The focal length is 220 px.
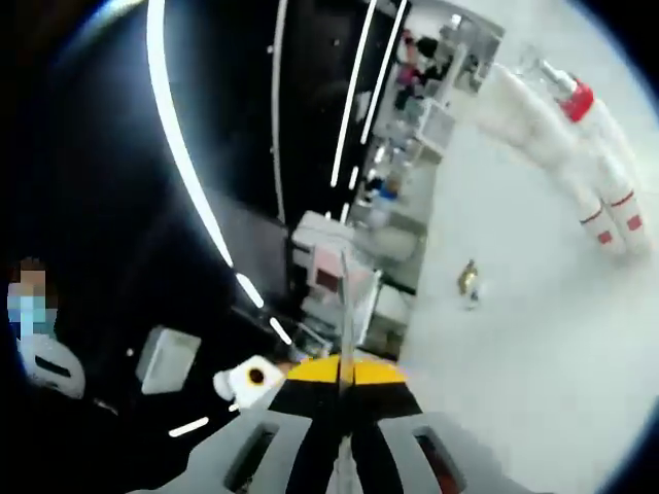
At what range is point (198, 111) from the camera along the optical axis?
1.462 metres

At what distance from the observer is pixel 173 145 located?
1154 millimetres

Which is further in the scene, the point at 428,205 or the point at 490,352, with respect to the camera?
the point at 428,205

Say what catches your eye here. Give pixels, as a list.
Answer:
- white skincare tubes (577,165)
- thin edge-on sheet (346,309)

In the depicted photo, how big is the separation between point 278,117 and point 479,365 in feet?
10.934

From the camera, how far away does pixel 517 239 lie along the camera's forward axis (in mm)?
261

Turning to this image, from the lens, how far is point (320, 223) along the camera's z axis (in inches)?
194.45

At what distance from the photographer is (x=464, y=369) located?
0.268m

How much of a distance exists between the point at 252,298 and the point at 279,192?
2155 millimetres

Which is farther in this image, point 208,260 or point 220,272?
point 220,272

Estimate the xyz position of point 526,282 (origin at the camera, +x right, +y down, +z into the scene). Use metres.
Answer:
(0.244, 0.033, 0.213)

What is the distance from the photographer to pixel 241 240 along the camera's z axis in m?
0.789

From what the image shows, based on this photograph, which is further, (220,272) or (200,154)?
(220,272)

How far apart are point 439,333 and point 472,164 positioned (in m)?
0.509

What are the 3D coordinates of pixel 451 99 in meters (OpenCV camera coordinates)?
(1.076, -1.569, 1.543)

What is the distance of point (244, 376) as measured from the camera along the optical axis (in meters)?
0.212

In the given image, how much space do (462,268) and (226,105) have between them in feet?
8.761

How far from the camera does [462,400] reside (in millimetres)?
231
